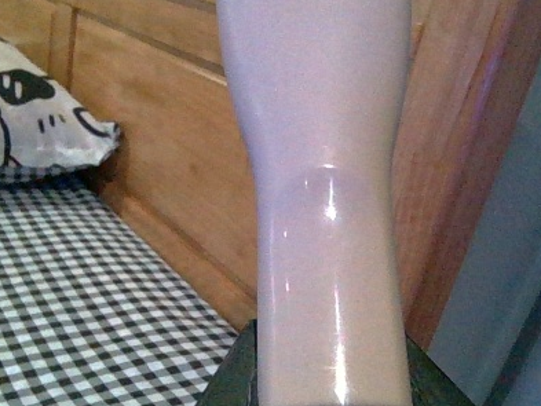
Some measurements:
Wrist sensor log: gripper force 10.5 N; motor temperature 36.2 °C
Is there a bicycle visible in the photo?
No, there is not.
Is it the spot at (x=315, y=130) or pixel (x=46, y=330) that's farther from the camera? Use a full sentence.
Seen from the camera, of the spot at (x=315, y=130) and pixel (x=46, y=330) the further one is pixel (x=46, y=330).
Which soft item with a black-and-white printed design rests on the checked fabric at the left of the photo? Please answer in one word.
Pillow
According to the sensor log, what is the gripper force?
10.5 N
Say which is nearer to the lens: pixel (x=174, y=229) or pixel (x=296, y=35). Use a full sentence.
When pixel (x=174, y=229) and pixel (x=296, y=35) are compared by distance to the camera, the closer is pixel (x=296, y=35).
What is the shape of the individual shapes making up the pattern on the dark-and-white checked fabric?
Small squares
